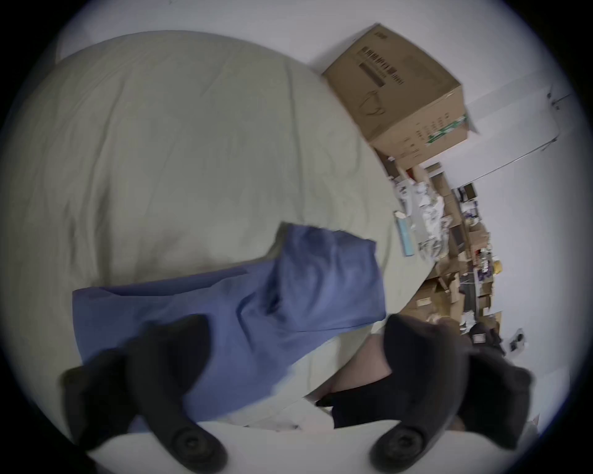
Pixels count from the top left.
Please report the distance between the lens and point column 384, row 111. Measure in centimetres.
53.6 cm

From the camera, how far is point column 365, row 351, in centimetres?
27.2 cm

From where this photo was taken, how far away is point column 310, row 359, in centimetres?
22.0 cm

